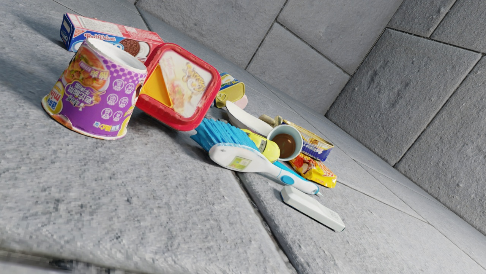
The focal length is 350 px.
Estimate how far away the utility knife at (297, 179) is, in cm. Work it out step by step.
Edge pixels: (272, 163), (318, 192)
Physical size across the line of sight ≈ 11.8 cm
Apparent size = √((318 − 272)² + (192 − 163)²) = 54 px
Distance from the camera = focal length × physical size / apparent size = 350 × 11.8 / 54 = 76.5 cm
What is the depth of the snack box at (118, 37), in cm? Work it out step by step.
Edge pixels: (62, 20), (163, 42)
Physical size across the line of sight ≈ 22.1 cm
Apparent size = √((163 − 62)² + (42 − 20)²) = 103 px
Distance from the camera = focal length × physical size / apparent size = 350 × 22.1 / 103 = 75.1 cm
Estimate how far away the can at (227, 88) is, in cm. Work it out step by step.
Edge pixels: (224, 72), (224, 106)
Physical size across the line of sight ≈ 10.0 cm
Apparent size = 106 − 72 = 34 px
Distance from the camera = focal length × physical size / apparent size = 350 × 10.0 / 34 = 102.9 cm
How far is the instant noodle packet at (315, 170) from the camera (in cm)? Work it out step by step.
Edge pixels: (289, 160), (336, 182)
Physical size across the line of sight ≈ 13.1 cm
Apparent size = √((336 − 289)² + (182 − 160)²) = 52 px
Distance from the camera = focal length × physical size / apparent size = 350 × 13.1 / 52 = 88.2 cm
